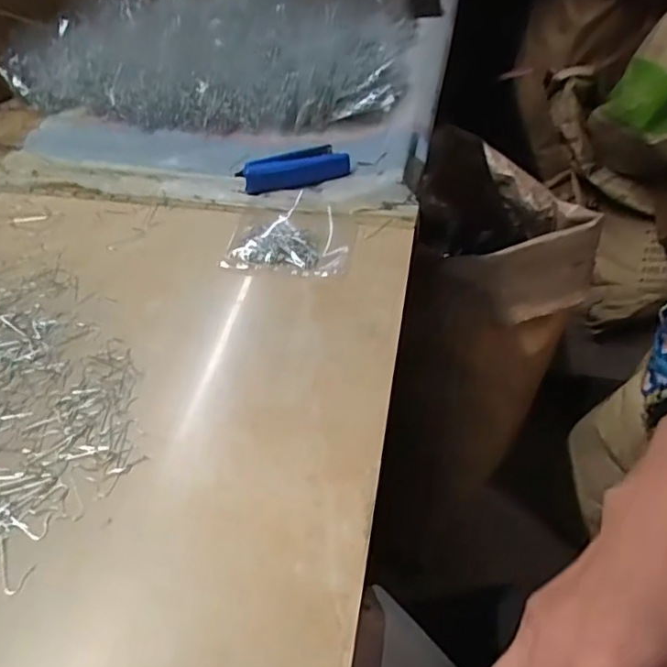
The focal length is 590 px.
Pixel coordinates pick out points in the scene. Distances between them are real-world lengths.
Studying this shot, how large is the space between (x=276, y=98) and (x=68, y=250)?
275mm

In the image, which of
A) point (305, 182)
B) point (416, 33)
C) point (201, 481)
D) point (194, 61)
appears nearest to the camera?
point (201, 481)

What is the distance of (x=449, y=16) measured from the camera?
0.86 meters

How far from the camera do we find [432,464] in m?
0.85

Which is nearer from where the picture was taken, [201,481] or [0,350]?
[201,481]

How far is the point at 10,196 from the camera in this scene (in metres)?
0.53

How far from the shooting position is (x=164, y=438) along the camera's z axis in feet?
1.17

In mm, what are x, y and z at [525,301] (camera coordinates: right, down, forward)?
(252, -42, 791)

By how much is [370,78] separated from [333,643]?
521mm

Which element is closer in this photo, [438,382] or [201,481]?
[201,481]

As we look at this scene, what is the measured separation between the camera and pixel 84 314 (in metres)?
0.43

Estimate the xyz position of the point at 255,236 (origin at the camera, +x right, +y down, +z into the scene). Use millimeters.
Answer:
(-64, -79, 480)

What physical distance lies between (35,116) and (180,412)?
0.46 meters

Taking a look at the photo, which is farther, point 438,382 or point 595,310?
point 595,310

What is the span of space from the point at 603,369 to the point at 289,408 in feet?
3.19

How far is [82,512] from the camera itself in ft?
1.06

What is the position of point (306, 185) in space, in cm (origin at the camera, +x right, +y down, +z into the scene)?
(-2.5, -13.7, 54.7)

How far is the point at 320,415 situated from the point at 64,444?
15.5 cm

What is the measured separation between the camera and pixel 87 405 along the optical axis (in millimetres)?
372

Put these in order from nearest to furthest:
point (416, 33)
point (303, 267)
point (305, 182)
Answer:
point (303, 267)
point (305, 182)
point (416, 33)

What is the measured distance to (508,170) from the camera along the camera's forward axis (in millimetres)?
860

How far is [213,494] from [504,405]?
61.4 cm

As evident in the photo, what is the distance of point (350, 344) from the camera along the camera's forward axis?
1.358ft
